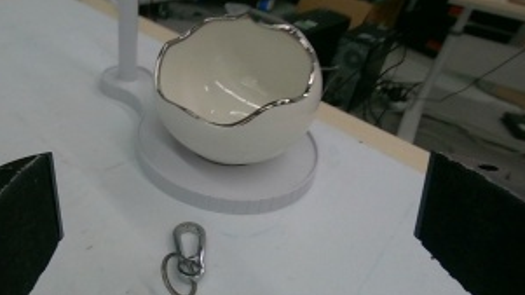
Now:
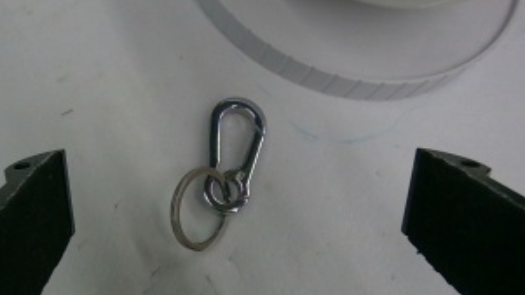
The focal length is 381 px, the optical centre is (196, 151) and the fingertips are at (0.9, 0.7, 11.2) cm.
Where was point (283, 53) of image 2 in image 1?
[204, 195]
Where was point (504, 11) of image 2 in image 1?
[312, 153]
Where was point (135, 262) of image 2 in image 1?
out of view
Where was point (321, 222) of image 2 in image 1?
[252, 278]
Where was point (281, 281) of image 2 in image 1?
out of view
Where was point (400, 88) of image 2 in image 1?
[271, 201]
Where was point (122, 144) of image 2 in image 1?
[125, 257]
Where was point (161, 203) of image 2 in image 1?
[154, 283]
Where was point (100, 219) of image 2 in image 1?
out of view
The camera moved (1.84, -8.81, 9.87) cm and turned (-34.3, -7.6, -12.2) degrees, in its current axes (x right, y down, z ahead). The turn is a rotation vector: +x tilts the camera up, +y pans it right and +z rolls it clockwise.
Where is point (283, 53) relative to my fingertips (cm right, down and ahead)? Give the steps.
In image 1: (204, 195)
Lens distortion: small
With the camera's turn undone = (204, 195) rotated by (34.3, 7.6, 12.2) degrees = (277, -41)
Shift in y = -41 - 53 = -94 px
Pixels from centre = -41 - 151 = -192 px
Depth = (focal length * move down - pixels from centre * move ahead) / shift = (381 * (-8.81) - (-192) * 9.87) / (-94) = (-3356.61 - (-1895.04)) / (-94) = -1461.57 / (-94) = 15.5 cm
Right of the camera = (x - centre x) * depth / focal length = (283 - 196) * 15.5 / 381 = 3.5 cm
Down from the camera = (y - centre y) * depth / focal length = (53 - 151) * 15.5 / 381 = -4.0 cm
From the fingertips = (right, down, depth) - fingertips = (3.5, -4.0, 15.5) - (0.9, 0.7, 11.2) = (2.6, -4.7, 4.3) cm
Between the fingers? no
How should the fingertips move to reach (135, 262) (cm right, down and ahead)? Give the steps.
In image 1: out of view, so can't triangulate
Depth ~ 13.8 cm
Right of the camera = (x - centre x) * depth / focal length = (135 - 196) * 13.8 / 381 = -2.2 cm
Down from the camera = (y - centre y) * depth / focal length = (262 - 151) * 13.8 / 381 = 4.0 cm
From the fingertips = (right, down, depth) - fingertips = (-2.2, 4.0, 13.8) - (0.9, 0.7, 11.2) = (-3.1, 3.3, 2.6) cm
Between the fingers? no
